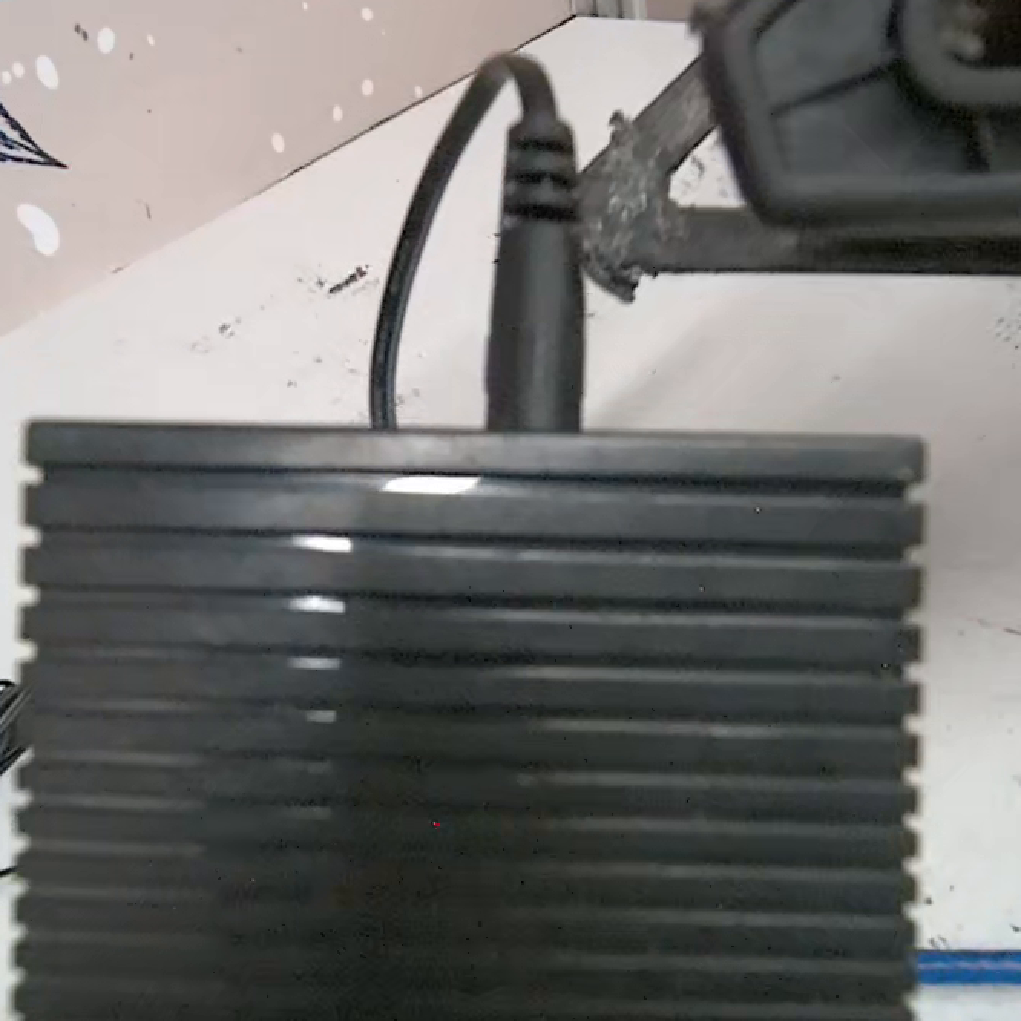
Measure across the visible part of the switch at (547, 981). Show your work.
True size ≈ 6.3 cm
Endpoints: (22, 972), (911, 988)
Size in pixels = √((911 − 22)² + (988 − 972)²) = 889 px
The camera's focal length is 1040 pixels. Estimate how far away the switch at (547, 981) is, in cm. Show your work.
Depth = focal length × true size ÷ size in pixels = 1040 × 6.3 ÷ 889 = 7.4 cm
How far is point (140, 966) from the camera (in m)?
0.074
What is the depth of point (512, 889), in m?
0.073
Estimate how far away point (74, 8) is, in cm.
55.7
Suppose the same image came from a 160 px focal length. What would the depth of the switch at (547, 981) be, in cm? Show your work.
Depth = focal length × true size ÷ size in pixels = 160 × 6.3 ÷ 889 = 1.1 cm
